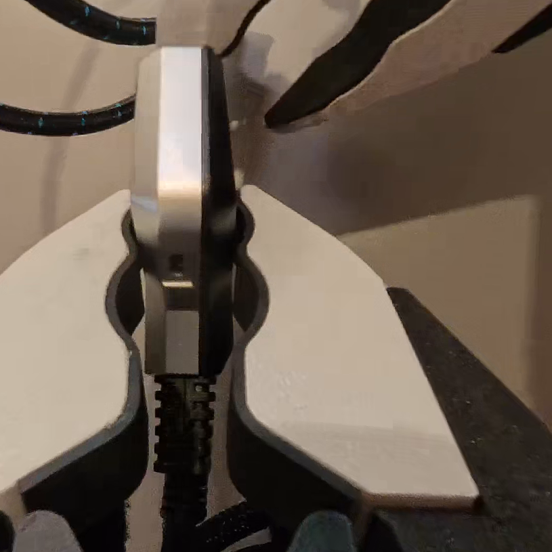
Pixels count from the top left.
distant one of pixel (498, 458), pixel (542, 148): Pixel (542, 148)
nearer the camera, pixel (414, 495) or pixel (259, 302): Pixel (414, 495)
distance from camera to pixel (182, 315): 11.2 centimeters
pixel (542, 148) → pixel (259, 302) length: 16.4 centimeters
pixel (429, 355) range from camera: 8.7 centimeters
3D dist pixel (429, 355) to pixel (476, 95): 16.2 centimeters
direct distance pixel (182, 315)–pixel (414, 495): 5.9 centimeters
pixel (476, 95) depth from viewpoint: 21.8 centimeters
